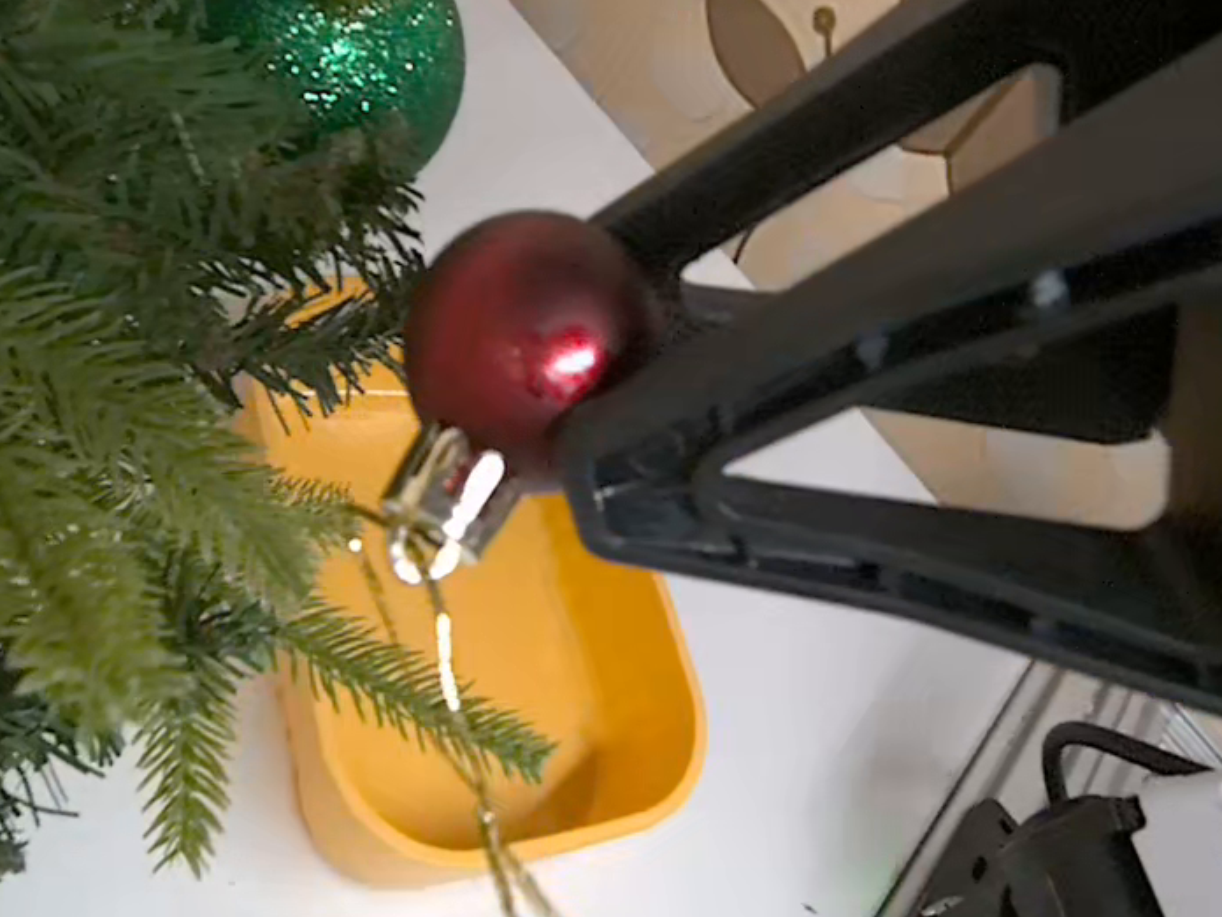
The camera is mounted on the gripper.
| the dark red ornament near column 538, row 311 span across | 2cm |
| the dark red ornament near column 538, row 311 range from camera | 12cm |
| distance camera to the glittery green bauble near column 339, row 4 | 21cm |
